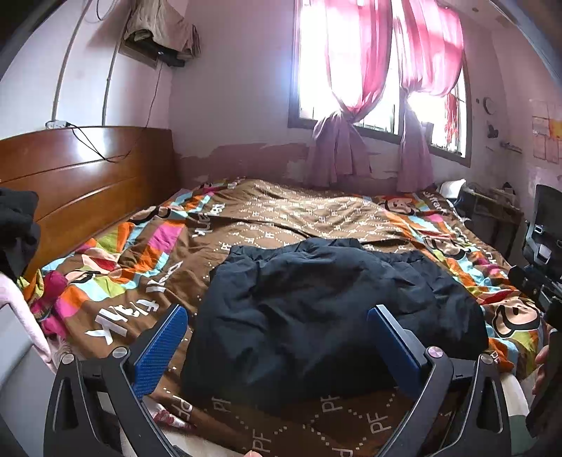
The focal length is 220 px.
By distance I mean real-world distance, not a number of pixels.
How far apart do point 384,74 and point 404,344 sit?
1.83 m

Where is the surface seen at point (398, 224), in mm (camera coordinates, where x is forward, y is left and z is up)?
(767, -480, 82)

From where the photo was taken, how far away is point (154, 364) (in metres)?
0.07

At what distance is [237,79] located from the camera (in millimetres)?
1245

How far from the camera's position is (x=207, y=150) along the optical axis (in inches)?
58.24

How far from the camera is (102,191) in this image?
2.354ft

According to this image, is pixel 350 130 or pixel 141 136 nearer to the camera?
pixel 141 136

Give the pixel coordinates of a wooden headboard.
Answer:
[81, 175]

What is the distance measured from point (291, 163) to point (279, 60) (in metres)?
0.84

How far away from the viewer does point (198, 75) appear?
1.21 m

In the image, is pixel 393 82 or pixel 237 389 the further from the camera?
pixel 393 82

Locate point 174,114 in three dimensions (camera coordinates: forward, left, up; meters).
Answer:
(1.341, 0.819, 1.029)

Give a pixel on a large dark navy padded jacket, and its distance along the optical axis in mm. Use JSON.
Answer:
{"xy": [316, 309], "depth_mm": 289}

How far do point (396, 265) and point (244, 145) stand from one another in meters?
1.40

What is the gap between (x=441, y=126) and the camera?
131.6cm

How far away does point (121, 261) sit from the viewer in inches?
21.55

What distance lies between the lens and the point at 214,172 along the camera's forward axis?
60.91 inches

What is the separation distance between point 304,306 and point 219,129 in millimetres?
1537

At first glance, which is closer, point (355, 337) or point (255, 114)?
point (355, 337)
